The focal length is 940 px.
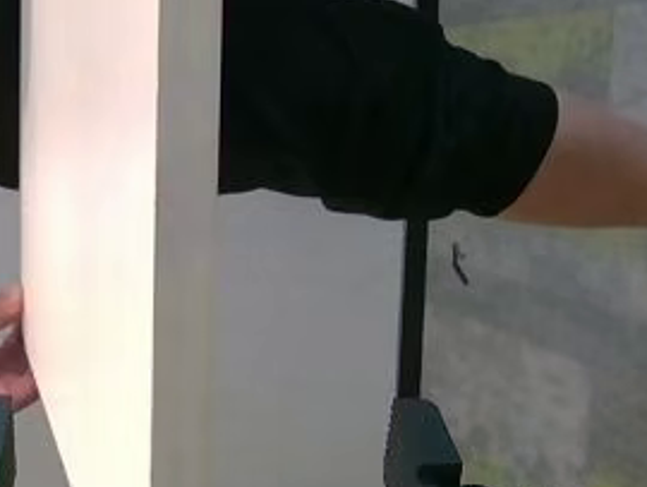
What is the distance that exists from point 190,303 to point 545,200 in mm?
623

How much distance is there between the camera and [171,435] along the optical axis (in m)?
0.213

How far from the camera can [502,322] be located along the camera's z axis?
1472 millimetres

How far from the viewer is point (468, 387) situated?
5.101 ft

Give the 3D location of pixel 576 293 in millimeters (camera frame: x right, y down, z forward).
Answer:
(323, 64, 1321)

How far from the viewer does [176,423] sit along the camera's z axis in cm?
21.2

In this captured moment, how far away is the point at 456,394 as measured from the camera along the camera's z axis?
1.583 metres

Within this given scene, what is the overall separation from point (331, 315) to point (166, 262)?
1426 millimetres

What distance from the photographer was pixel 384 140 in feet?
2.354

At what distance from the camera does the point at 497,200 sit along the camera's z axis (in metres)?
0.781

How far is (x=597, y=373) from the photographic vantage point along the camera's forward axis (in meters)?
1.288

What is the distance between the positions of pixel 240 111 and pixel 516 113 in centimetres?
21.8

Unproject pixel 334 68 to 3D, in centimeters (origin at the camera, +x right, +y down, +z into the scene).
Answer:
(0.6, -12.7, 69.1)

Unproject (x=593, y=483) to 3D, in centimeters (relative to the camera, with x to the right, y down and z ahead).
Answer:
(33.5, 30.4, 130.4)

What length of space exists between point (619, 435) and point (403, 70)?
0.716 meters

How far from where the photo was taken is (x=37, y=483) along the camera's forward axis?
143.6 centimetres

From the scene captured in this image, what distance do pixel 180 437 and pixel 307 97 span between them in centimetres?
49.4

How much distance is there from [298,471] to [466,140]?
3.366 ft
